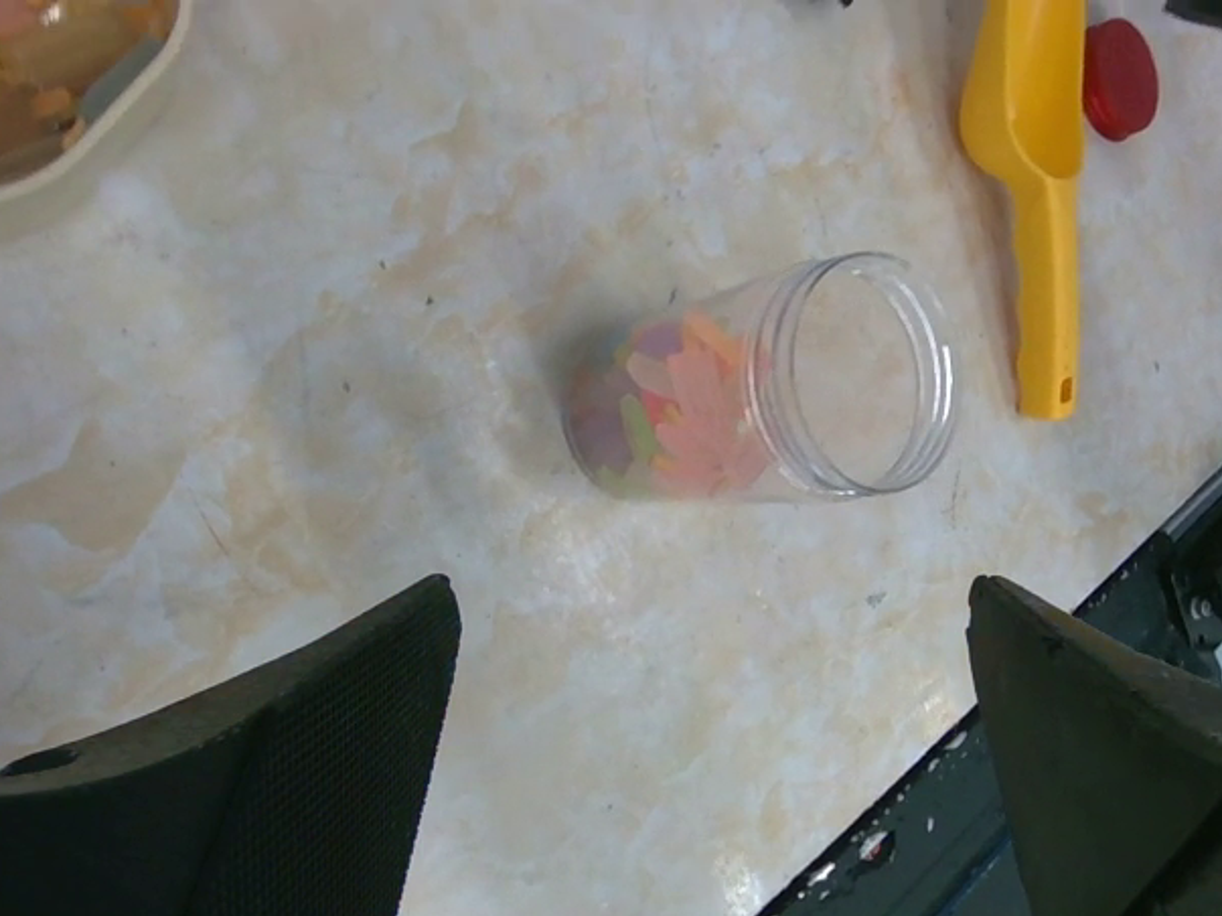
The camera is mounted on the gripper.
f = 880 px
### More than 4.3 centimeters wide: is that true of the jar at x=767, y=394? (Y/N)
Y.

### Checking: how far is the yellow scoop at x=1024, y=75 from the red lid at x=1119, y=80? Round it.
13 centimeters.

